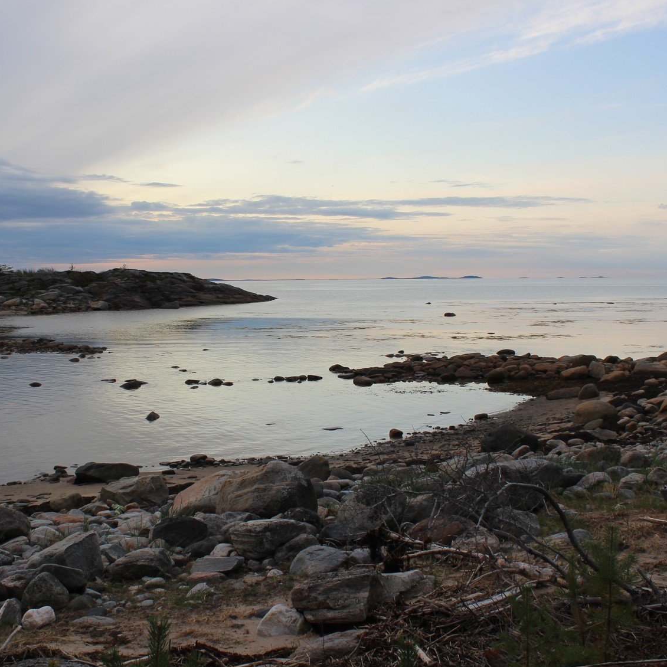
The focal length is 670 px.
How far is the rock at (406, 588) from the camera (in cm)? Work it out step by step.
Edges: (380, 589), (434, 583)
True size ≈ 36.1 cm
Size in the image = √((434 - 380)² + (589 - 583)²) = 54 px
Depth = focal length · true size / size in the image = 670 · 36.1 / 54 = 447.9 cm
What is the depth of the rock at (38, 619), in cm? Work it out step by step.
Edges: (21, 621), (55, 614)
True size ≈ 24.2 cm
Size in the image = √((55 - 21)² + (621 - 614)²) = 35 px
Depth = focal length · true size / size in the image = 670 · 24.2 / 35 = 463.3 cm
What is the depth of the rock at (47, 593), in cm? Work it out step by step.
Edges: (22, 594), (69, 594)
True size ≈ 35.1 cm
Size in the image = 69 - 22 = 47 px
Depth = focal length · true size / size in the image = 670 · 35.1 / 47 = 500.4 cm
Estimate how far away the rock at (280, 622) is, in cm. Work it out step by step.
Edges: (257, 628), (310, 626)
True size ≈ 34.2 cm
Size in the image = √((310 - 257)² + (628 - 626)²) = 53 px
Depth = focal length · true size / size in the image = 670 · 34.2 / 53 = 432.3 cm
